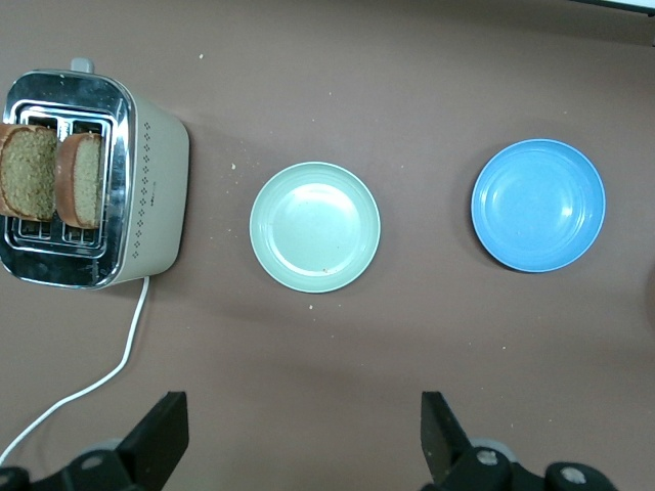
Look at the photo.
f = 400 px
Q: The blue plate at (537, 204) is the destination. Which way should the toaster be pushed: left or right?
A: Right.
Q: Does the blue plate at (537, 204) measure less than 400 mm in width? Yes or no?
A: Yes.
